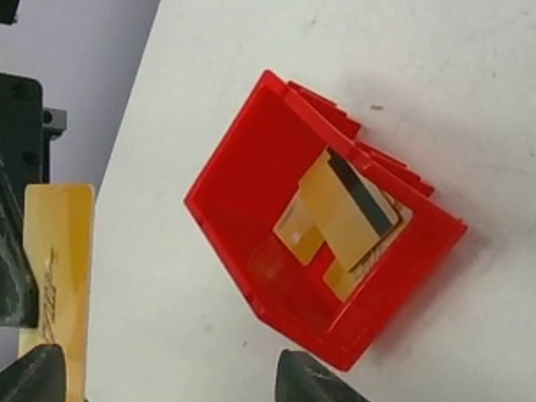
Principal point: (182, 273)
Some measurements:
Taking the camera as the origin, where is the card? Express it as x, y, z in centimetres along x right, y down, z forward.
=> (-3.5, 1.5, 19.5)
